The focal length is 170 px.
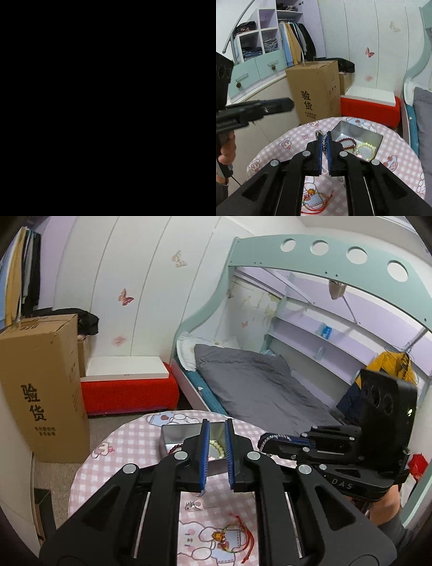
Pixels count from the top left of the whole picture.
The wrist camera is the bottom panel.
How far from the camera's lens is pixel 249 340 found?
1858 mm

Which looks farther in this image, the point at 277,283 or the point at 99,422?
the point at 277,283

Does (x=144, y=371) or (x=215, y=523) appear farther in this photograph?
(x=144, y=371)

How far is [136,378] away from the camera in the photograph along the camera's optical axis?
1084 millimetres

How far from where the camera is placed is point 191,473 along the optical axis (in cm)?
7.0

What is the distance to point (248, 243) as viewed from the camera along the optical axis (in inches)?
38.27

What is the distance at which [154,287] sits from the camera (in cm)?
106.3

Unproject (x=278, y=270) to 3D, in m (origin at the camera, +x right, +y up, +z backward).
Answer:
(0.687, 1.247, -1.469)

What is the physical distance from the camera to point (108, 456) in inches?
9.87

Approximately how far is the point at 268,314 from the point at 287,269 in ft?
3.441

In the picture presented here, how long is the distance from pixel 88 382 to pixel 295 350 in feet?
6.431

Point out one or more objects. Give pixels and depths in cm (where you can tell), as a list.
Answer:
- red-string charm bracelet [229, 539]
- tin [177, 431]: 32.1 cm
- grey duvet [259, 388]: 116.9 cm

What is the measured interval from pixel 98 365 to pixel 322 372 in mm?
1986

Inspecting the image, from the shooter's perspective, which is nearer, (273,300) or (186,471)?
(186,471)

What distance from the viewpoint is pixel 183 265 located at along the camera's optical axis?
1064mm

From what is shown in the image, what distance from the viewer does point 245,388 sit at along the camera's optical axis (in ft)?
3.660

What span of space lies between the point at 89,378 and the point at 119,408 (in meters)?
0.326

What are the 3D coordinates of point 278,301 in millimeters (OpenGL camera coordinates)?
(749, 977, -1753)
